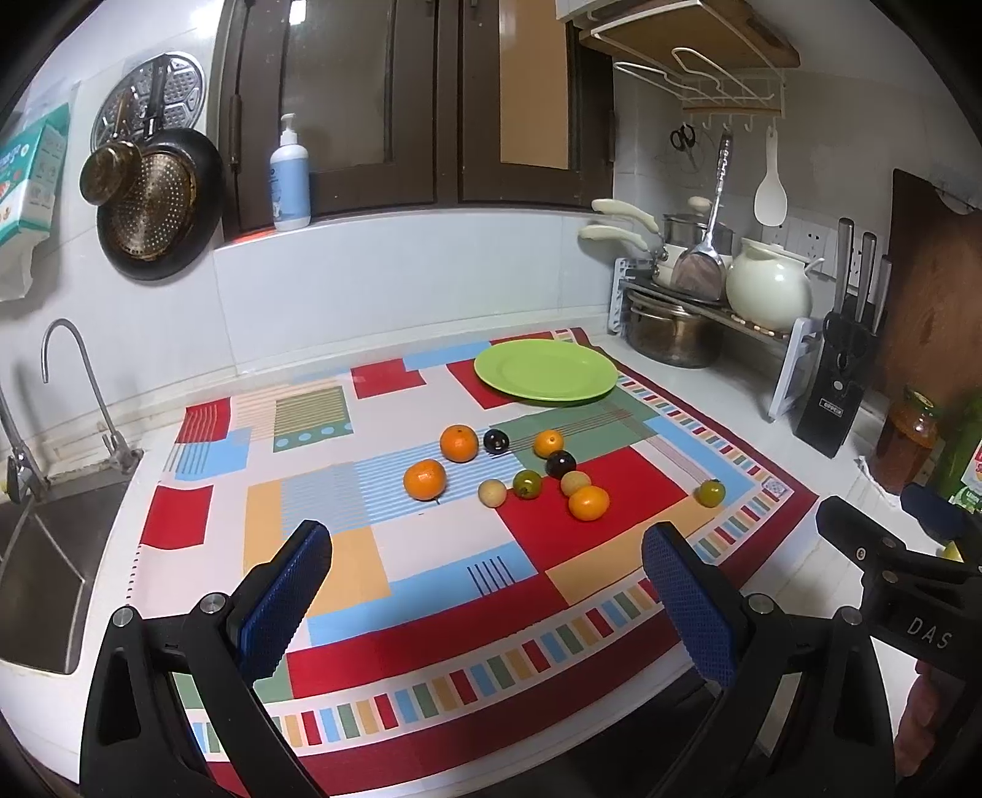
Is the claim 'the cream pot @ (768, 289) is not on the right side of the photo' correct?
No.
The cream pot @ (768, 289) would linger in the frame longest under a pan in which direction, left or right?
Right.
